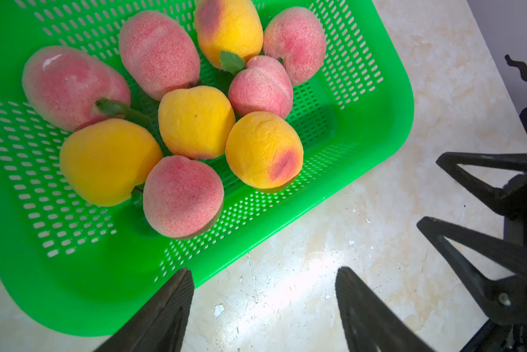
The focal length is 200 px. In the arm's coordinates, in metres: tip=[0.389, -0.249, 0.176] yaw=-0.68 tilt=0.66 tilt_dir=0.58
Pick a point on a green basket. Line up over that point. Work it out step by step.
Green basket: pixel (82, 260)
Where the gripper would land: (243, 249)
Gap right in the image ≈ -0.121 m
Gap up in the image ≈ -0.006 m
Image right, in the arm's axes = (cos(yaw), sin(yaw)) = (cos(-0.68), sin(-0.68)) = (0.778, -0.629)
Image up, in the arm's axes = (-sin(yaw), cos(yaw)) = (0.629, 0.778)
Move = gap right * image right + gap up * image up = -0.121 * (0.778, -0.629) + (-0.006) * (0.629, 0.778) = (-0.098, 0.071) m
Goal = tip + move = (0.389, -0.249) + (-0.098, 0.071) = (0.291, -0.178) m
Distance to move = sqrt((-0.098)^2 + 0.071^2) = 0.121 m
Lined up before moving (within 0.02 m)? 0.121 >= 0.02, so no
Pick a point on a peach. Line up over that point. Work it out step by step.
Peach: pixel (158, 51)
Where the gripper would land: (243, 249)
Gap right in the image ≈ -0.074 m
Gap up in the image ≈ 0.158 m
Image right, in the arm's axes = (cos(yaw), sin(yaw)) = (cos(-0.68), sin(-0.68)) = (0.778, -0.629)
Image up, in the arm's axes = (-sin(yaw), cos(yaw)) = (0.629, 0.778)
Move = gap right * image right + gap up * image up = -0.074 * (0.778, -0.629) + 0.158 * (0.629, 0.778) = (0.042, 0.169) m
Goal = tip + move = (0.389, -0.249) + (0.042, 0.169) = (0.431, -0.080) m
Distance to move = sqrt(0.042^2 + 0.169^2) = 0.174 m
Lined up before moving (within 0.02 m)? 0.174 >= 0.02, so no
